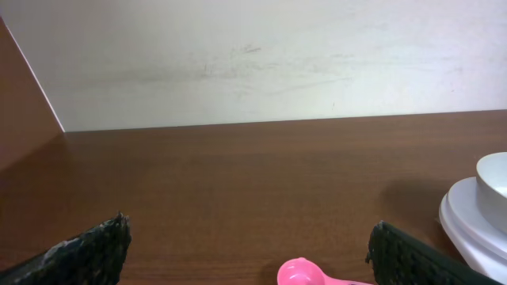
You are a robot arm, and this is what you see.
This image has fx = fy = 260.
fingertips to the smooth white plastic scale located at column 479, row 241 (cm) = 28.2
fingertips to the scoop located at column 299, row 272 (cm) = 19.4
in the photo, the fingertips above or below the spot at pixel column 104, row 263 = above
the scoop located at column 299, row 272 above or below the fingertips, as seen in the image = below
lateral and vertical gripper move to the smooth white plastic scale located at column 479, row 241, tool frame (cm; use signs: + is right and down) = 22.5, 12.6
